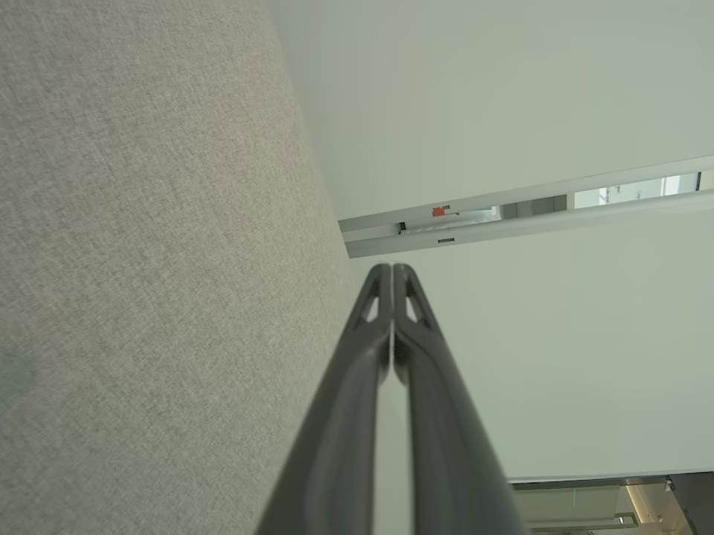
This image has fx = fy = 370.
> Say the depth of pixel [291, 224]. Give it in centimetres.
32.1 centimetres
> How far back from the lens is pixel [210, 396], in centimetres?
20.7 centimetres
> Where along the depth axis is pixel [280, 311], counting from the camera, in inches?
11.1 inches
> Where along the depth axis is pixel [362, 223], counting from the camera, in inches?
31.5 inches
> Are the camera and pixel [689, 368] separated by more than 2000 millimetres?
No
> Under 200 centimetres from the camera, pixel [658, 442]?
Yes
